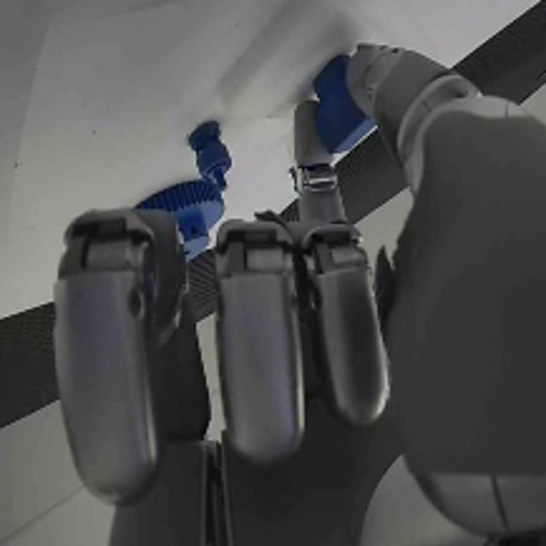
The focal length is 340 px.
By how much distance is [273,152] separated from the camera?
0.193m

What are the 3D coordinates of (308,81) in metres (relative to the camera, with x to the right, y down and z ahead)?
(0.012, -0.063, 0.133)

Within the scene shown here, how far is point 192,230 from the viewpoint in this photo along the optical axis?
183 mm

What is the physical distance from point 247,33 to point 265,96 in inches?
1.34

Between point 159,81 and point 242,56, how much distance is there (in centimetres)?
2.8

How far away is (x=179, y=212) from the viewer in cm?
17.1

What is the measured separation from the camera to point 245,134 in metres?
0.159

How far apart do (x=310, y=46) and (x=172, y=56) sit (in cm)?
5.1

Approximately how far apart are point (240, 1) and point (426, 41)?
112 millimetres

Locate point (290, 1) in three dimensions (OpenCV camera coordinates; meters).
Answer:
(0.001, -0.064, 0.090)

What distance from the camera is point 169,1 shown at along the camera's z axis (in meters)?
0.073

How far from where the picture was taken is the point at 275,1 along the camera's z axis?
0.088 m

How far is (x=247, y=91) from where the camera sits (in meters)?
0.122

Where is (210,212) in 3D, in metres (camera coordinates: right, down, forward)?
(-0.034, -0.025, 0.188)

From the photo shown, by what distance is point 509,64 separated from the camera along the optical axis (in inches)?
11.85

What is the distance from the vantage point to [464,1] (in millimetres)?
117
